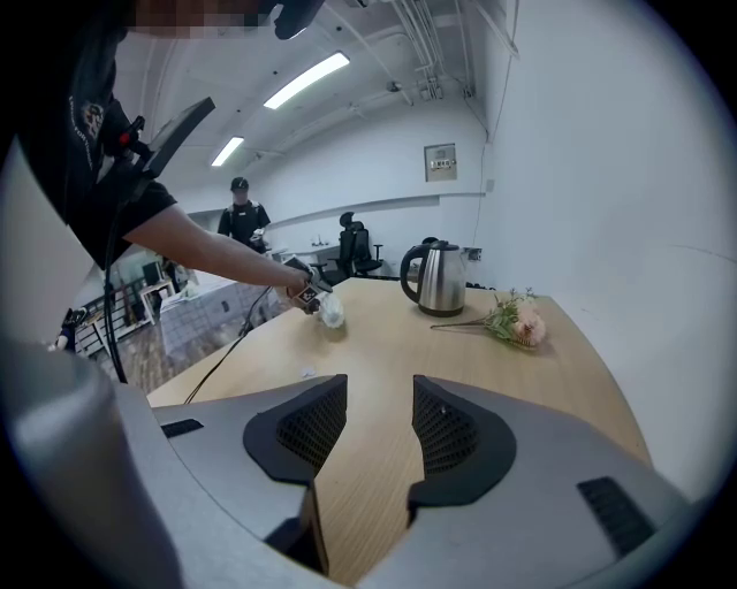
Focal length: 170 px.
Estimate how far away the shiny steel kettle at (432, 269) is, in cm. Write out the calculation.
Physical size ~ 21.9 cm
Edge pixels: (432, 243), (432, 314)
Size in pixels = 314 - 243 = 71 px
Distance from the camera = focal length * physical size / size in pixels = 170 * 21.9 / 71 = 52.4 cm
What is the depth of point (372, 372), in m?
0.341
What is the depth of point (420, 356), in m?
0.373
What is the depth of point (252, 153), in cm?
295.9
